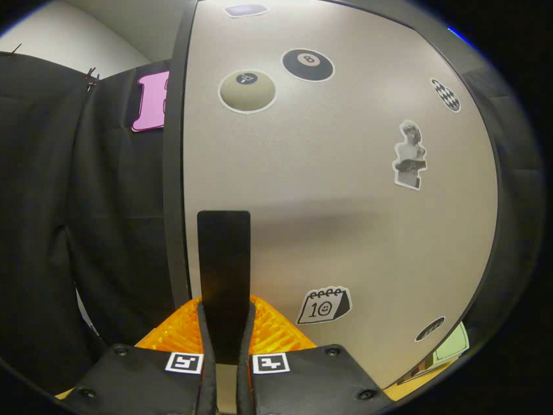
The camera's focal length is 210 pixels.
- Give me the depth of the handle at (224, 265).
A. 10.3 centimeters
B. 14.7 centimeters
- A
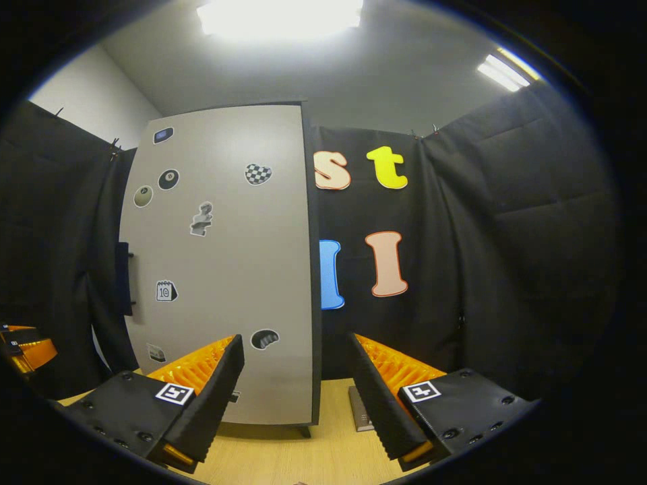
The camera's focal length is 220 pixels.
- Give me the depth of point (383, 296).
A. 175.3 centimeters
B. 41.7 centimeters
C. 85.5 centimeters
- C
